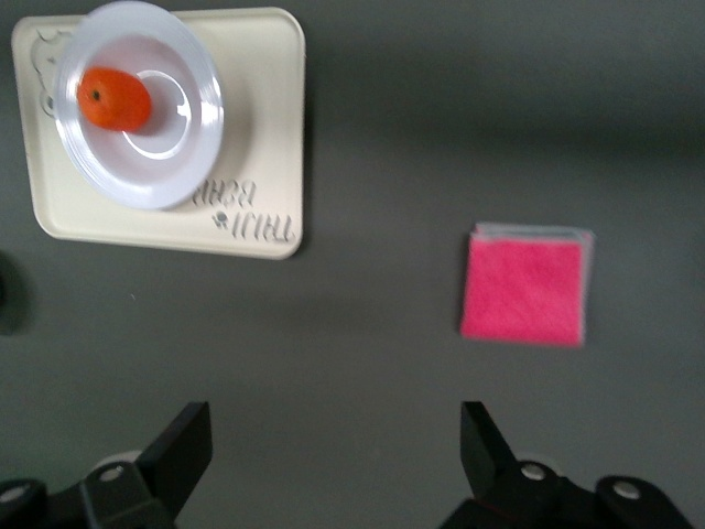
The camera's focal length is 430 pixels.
- shallower of the surface at 620,266 and the surface at 62,334: the surface at 620,266
- the surface at 649,190 camera depth: 16 in
- the surface at 609,464 depth from viewpoint: 19 in
- the surface at 97,380 depth value: 24 in
- depth to the surface at 312,76: 18 in
- measured distance the surface at 62,334 to the surface at 97,380: 3 in
- the surface at 383,476 camera depth: 21 in
